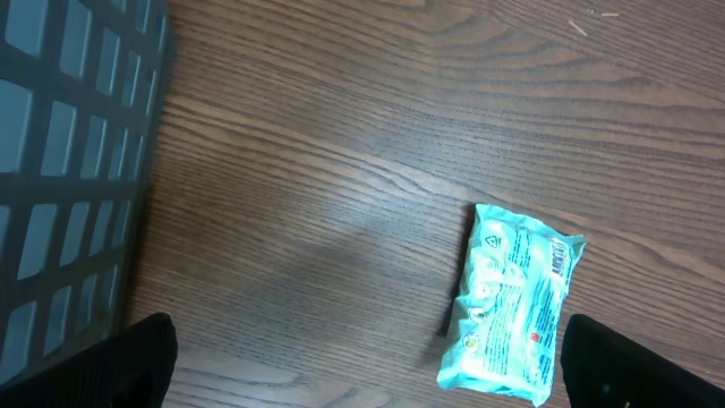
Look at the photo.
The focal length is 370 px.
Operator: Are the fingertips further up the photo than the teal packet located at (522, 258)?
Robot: No.
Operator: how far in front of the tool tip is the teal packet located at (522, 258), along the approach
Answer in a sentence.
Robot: Looking down the gripper's axis, the fingertips are behind the teal packet located at (522, 258) by 13.9 cm.
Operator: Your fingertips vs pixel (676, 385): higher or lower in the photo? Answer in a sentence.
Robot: The fingertips are higher in the photo.
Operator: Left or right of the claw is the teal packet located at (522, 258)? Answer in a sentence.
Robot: Relative to the gripper, the teal packet located at (522, 258) is on the right.
